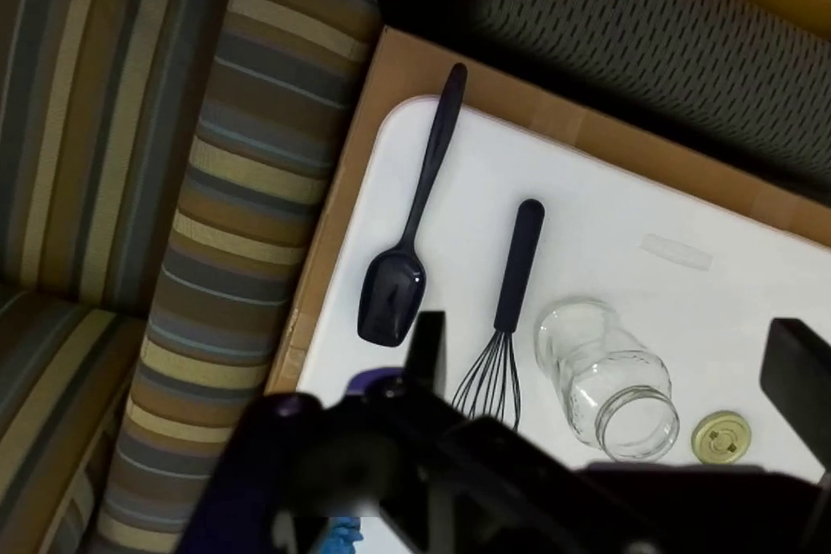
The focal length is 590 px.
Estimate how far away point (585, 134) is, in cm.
57.4
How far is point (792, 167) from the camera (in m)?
0.649
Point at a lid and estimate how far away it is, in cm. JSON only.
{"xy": [722, 437], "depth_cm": 64.8}
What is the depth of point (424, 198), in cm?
52.1
